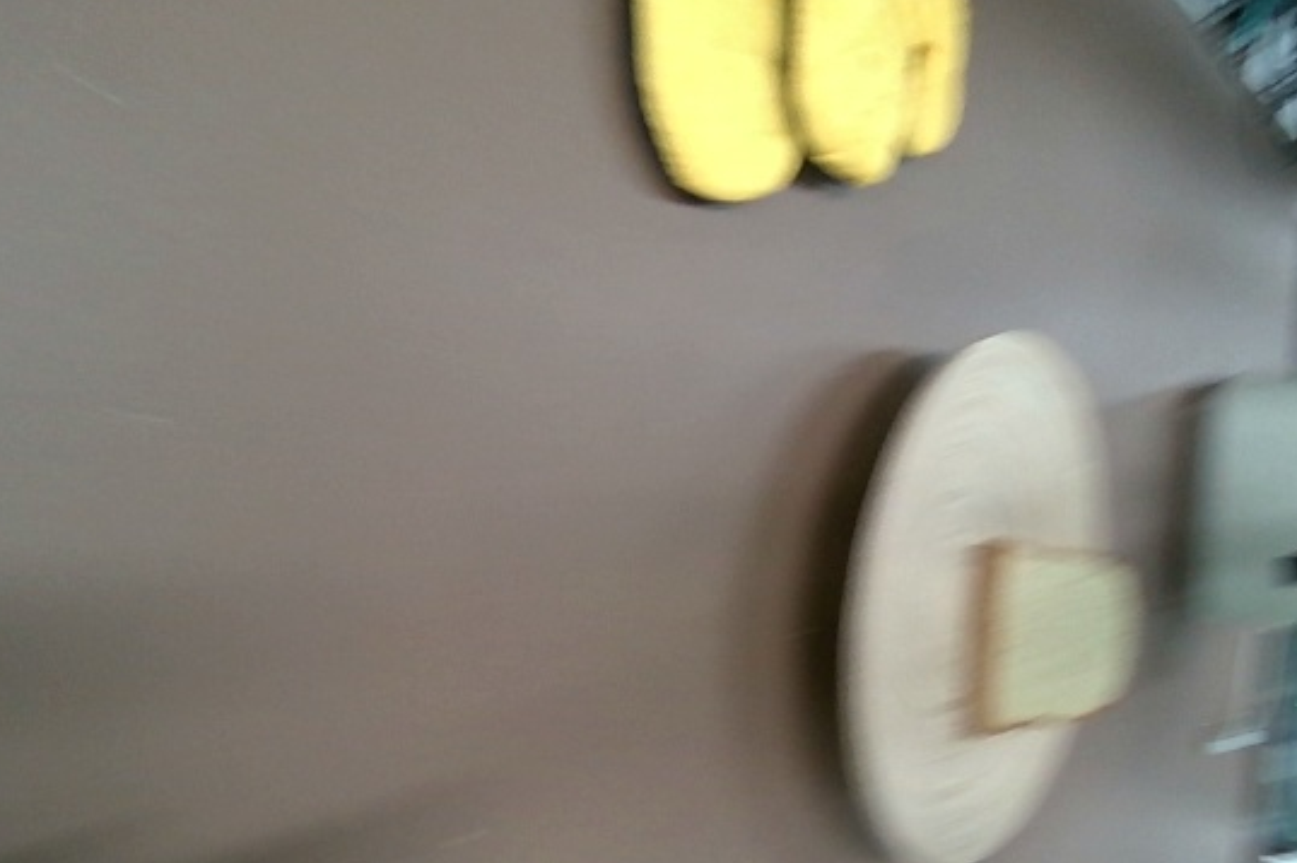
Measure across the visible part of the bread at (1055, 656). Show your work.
Physical size ≈ 10.8 cm
Endpoints: (1053, 722), (1059, 551)
Size in pixels = √((1059 − 1053)² + (722 − 551)²) = 171 px
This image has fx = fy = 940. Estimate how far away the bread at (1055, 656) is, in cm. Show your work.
Distance from the camera = focal length × physical size ÷ size in pixels = 940 × 10.8 ÷ 171 = 59.4 cm
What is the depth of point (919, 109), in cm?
44.5
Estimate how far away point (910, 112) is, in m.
0.428
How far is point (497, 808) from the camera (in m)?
0.325
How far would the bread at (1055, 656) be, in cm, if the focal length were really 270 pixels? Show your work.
Distance from the camera = focal length × physical size ÷ size in pixels = 270 × 10.8 ÷ 171 = 17.1 cm
